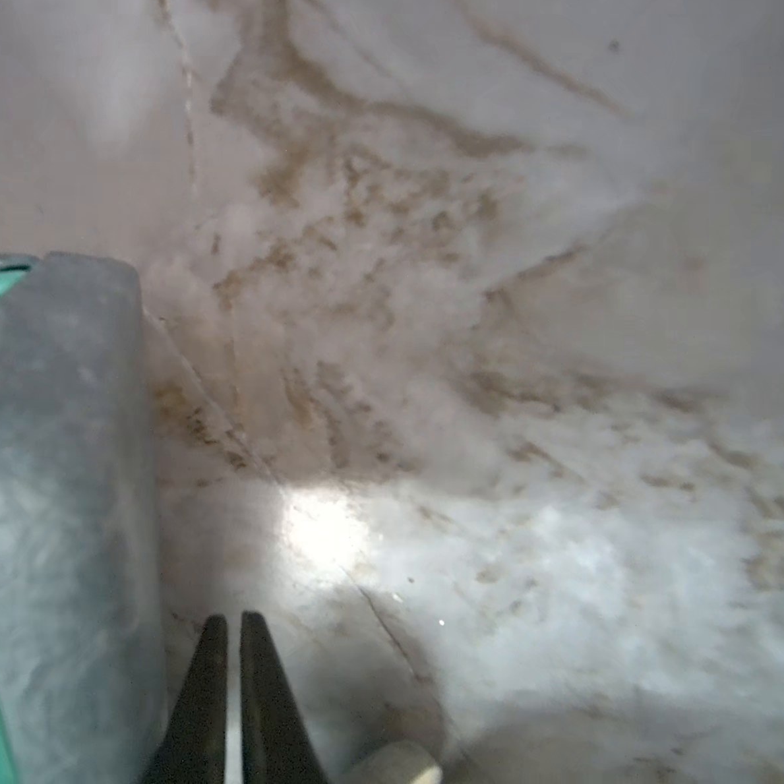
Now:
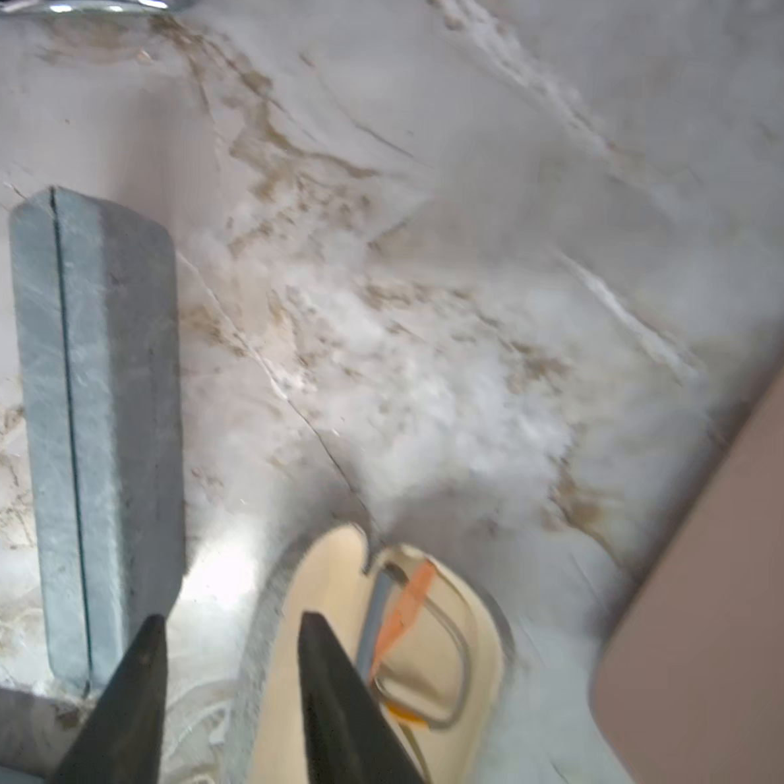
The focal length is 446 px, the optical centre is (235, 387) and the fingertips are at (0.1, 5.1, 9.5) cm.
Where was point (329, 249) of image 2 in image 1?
[404, 300]
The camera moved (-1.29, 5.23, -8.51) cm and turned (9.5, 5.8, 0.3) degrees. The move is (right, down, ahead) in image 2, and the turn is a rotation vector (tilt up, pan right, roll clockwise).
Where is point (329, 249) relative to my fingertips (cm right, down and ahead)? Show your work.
Same point in image 1: (404, 300)
Lens distortion: small
Corrected for the turn = (404, 300) rotated by (-9.5, -5.8, -0.3) degrees = (351, 376)
Disparity in y = 376 - 249 = 127 px
Pixels from centre = 376 - 387 = -11 px
Depth = (focal length * move down - pixels from centre * move ahead) / disparity = (446 * 5.23 - (-11) * (-8.51)) / 127 = (2332.58 - 93.61) / 127 = 2238.97 / 127 = 17.6 cm
Right of the camera ≈ 3.7 cm
Down from the camera ≈ -5.1 cm
From the fingertips = (right, down, depth) - fingertips = (3.7, -5.1, 17.6) - (0.1, 5.1, 9.5) = (3.6, -10.2, 8.1) cm
If I closed now, would that point be between the fingertips? no
